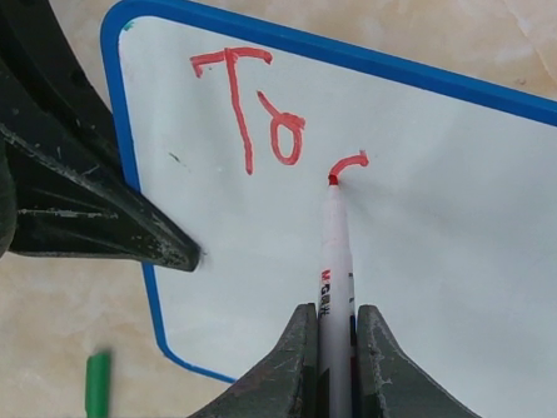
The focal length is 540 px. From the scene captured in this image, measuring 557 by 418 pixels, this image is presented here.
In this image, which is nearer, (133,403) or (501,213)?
(501,213)

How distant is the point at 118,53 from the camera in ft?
0.600

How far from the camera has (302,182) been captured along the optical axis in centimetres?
19.1

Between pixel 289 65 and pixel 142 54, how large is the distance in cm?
4.9

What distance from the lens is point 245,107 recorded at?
179 millimetres

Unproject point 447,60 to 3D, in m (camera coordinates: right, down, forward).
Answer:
(0.104, -0.092, 0.328)

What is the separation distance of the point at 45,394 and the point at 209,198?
21.1 cm

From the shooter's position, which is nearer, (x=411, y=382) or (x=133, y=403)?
(x=411, y=382)

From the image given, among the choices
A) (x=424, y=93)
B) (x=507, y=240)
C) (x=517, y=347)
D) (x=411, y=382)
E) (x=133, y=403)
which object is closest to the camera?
(x=411, y=382)

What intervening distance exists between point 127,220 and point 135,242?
0.038ft

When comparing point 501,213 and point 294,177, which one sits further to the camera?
point 294,177

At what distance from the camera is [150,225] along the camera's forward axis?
224mm

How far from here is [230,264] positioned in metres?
0.235

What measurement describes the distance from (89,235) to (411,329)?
139mm

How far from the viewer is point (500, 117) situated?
147 mm

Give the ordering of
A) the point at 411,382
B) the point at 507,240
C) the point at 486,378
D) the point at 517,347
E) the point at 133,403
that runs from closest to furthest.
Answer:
the point at 411,382 < the point at 507,240 < the point at 517,347 < the point at 486,378 < the point at 133,403

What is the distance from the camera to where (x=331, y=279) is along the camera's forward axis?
14.4 centimetres

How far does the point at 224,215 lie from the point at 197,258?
29 mm

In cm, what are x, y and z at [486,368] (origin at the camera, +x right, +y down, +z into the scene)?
(9.0, 6.9, 22.2)

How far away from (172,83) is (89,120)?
0.051 metres

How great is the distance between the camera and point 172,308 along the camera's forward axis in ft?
0.897

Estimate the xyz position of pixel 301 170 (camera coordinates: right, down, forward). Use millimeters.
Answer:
(8, -13, 188)

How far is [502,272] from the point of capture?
7.22 inches
